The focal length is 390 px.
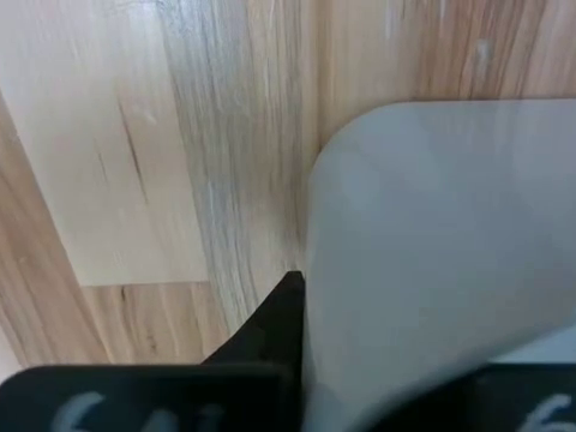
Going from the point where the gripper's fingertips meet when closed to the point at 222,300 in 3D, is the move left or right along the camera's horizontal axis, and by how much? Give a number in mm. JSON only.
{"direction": "left", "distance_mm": 27}

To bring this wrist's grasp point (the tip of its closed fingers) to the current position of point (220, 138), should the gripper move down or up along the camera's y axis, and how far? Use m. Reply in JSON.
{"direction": "up", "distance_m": 0.041}

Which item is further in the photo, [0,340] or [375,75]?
[0,340]

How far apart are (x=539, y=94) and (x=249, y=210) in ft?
0.264

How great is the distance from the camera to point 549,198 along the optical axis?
97 mm

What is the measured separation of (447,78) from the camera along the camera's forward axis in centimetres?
9.7

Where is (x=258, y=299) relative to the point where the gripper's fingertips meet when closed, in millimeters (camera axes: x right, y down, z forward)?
(-15, 8, 19)

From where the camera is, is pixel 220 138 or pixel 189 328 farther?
pixel 189 328

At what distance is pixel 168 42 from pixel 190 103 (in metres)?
0.015

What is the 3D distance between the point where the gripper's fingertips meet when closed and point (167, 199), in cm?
4.7

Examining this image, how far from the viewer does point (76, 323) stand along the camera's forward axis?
0.133 meters

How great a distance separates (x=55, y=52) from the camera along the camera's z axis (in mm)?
91

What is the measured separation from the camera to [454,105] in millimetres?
97

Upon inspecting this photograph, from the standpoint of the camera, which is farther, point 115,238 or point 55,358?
point 55,358

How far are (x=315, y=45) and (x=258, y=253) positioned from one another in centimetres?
6.1

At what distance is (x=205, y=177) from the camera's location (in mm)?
107

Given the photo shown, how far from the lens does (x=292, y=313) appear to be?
77 mm

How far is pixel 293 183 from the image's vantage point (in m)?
0.109

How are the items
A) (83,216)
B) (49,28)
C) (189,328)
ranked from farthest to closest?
1. (189,328)
2. (83,216)
3. (49,28)

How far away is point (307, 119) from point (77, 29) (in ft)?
0.193

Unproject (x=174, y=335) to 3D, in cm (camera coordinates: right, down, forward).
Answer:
(-4.1, 4.3, 13.6)

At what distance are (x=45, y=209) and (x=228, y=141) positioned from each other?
2.34 inches

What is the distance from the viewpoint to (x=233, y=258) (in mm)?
121

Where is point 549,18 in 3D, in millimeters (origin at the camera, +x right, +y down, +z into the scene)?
(59, -45, 91)

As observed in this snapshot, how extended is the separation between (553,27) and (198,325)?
0.130 metres

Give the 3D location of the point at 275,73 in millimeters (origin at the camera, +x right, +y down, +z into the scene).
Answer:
(-3, -35, 95)

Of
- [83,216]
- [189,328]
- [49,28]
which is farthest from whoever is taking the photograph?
[189,328]
